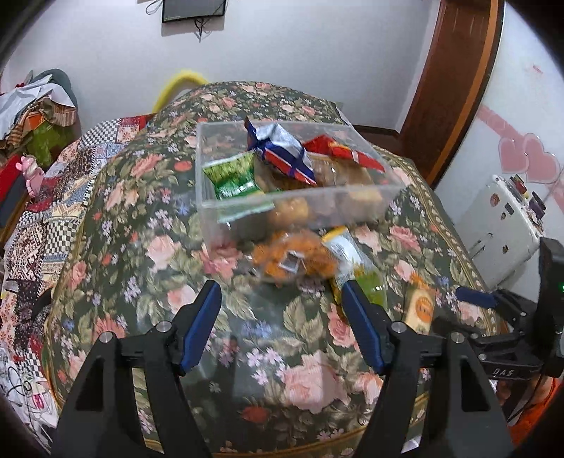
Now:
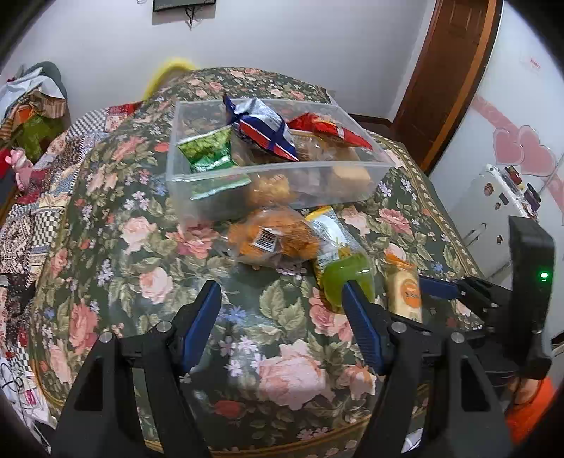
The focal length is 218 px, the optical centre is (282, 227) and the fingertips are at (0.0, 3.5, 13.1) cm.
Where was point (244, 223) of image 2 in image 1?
[268, 245]
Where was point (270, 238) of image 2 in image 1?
[294, 260]
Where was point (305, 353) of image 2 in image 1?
[324, 362]
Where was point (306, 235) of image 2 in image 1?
[326, 257]
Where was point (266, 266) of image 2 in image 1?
[288, 284]
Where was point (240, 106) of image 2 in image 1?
[261, 131]
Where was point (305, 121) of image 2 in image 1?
[321, 143]
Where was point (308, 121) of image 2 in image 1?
[324, 144]
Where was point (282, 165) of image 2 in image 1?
[303, 191]
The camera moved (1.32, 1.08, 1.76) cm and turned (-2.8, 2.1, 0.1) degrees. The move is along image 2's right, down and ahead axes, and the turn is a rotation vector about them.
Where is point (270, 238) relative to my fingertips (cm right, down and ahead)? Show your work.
Match in image 1: (294, 260)
Lens distortion: small
Corrected for the turn = (294, 260) rotated by (2.8, -2.1, -0.1) degrees = (286, 249)
Shift in x = 286 - 270 = 16 px
Pixels from centre = 286 - 282 = 4 px
Depth = (focal length * move right - pixels from centre * move ahead) / shift = (218 * 1.32 - 4 * 1.76) / 16 = (287.76 - 7.04) / 16 = 280.72 / 16 = 17.5 cm
Right of the camera = (x - centre x) * depth / focal length = (270 - 282) * 17.5 / 218 = -1.0 cm
Down from the camera = (y - centre y) * depth / focal length = (238 - 227) * 17.5 / 218 = 0.9 cm
From the fingertips = (right, down, depth) - fingertips = (-1.0, 0.9, 17.5) - (0.0, 3.5, 13.1) = (-1.0, -2.6, 4.4) cm
Would closing now pinch that exact spot? no
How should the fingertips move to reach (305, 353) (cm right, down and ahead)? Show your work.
Match in image 1: (324, 362)
Lens distortion: too large to triangulate
Depth: about 15.2 cm
Right of the camera: about 1.8 cm
Down from the camera: about 10.0 cm
From the fingertips = (right, down, depth) - fingertips = (1.8, 10.0, 15.2) - (0.0, 3.5, 13.1) = (1.8, 6.5, 2.1) cm
Would closing now pinch that exact spot? no
